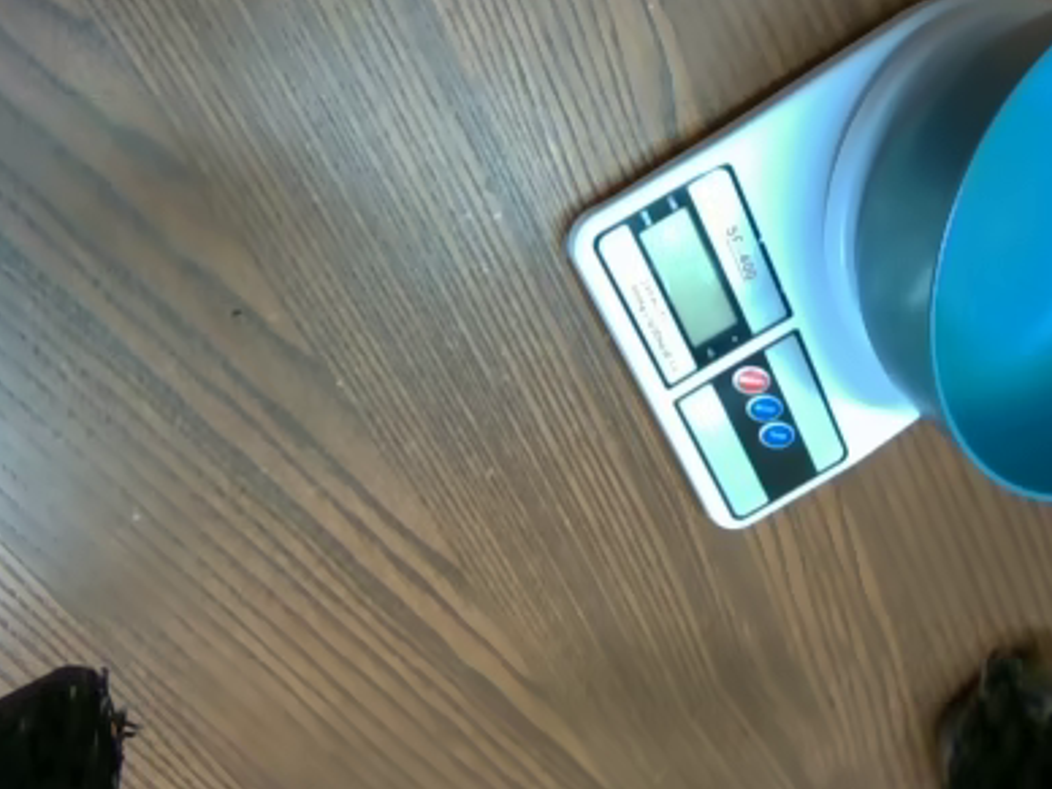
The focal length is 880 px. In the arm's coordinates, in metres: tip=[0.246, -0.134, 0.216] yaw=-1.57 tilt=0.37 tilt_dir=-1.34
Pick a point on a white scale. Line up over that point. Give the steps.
White scale: pixel (711, 250)
Spot straight below the gripper: (302, 278)
Gap right in the image ≈ 0.141 m
Gap up in the image ≈ 0.005 m
Image right, in the arm's axes = (cos(yaw), sin(yaw)) = (cos(-1.57), sin(-1.57)) = (0.001, -1.000)
Image up, in the arm's axes = (-sin(yaw), cos(yaw)) = (1.000, 0.001)
Move = gap right × image right + gap up × image up = 0.141 × (0.001, -1.000) + 0.005 × (1.000, 0.001) = (0.005, -0.141) m
Target = tip + move = (0.246, -0.134) + (0.005, -0.141) = (0.251, -0.275) m
Distance to move = √(0.005² + (-0.141)²) = 0.141 m
Already lined up (within 0.02 m)? 0.141 ≥ 0.02, so no
